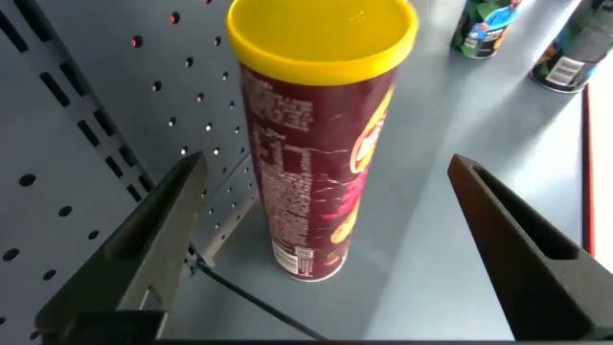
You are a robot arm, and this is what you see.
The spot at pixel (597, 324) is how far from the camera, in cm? 6.6cm from the camera.
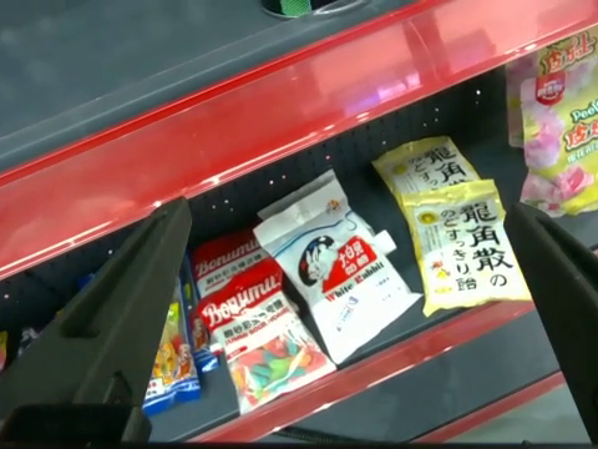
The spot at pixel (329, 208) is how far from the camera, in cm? 57.1cm from the camera.
